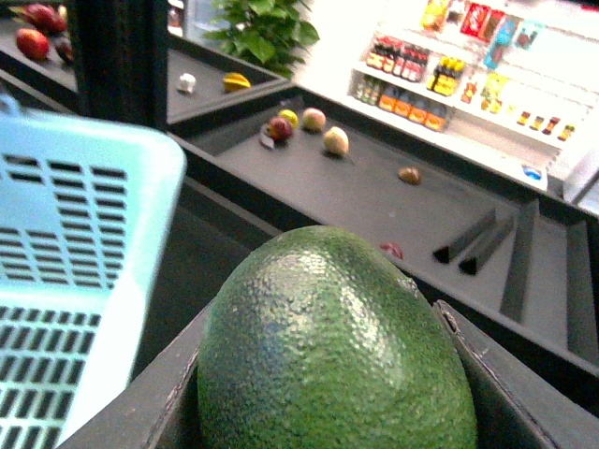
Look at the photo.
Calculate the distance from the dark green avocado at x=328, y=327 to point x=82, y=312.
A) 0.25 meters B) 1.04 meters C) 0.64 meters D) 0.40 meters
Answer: D) 0.40 meters
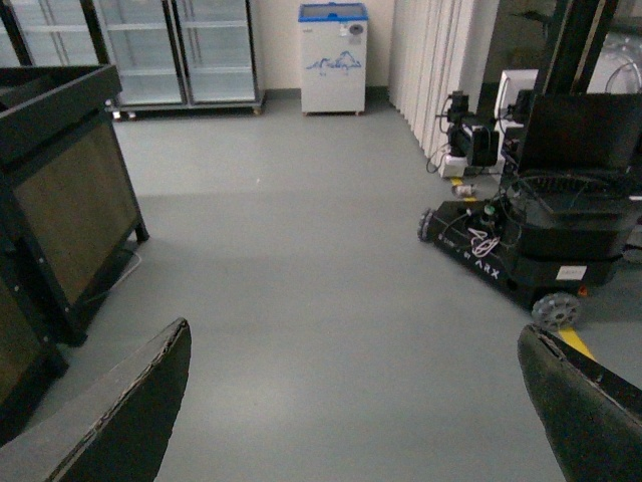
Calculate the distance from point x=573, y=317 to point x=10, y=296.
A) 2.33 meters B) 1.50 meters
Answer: B) 1.50 meters
